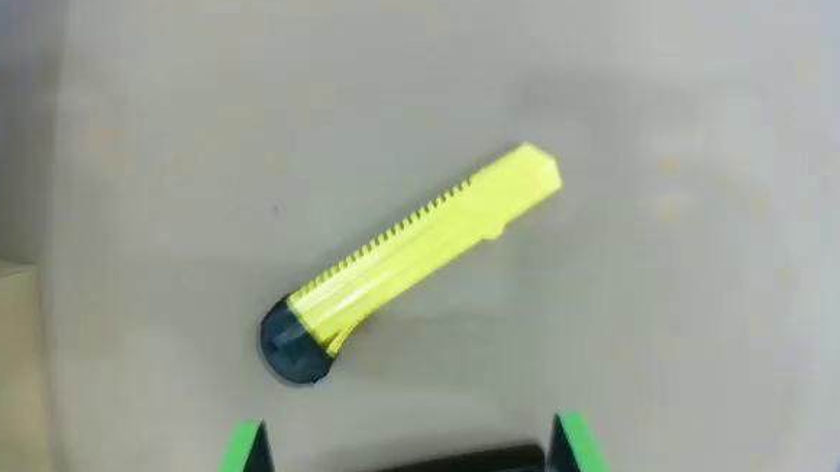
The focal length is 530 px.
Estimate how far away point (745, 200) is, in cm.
19.5
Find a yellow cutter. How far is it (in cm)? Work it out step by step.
Position in the image: (307, 326)
Endpoints: (270, 363), (539, 149)
Apparent span = √((539 − 270)² + (363 − 149)²) = 344 px
Physical span ≈ 14.2 cm
Depth = focal length × physical span ÷ apparent span = 530 × 14.2 ÷ 344 = 21.9 cm
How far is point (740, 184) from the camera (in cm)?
19.4
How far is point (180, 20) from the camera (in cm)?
20.7
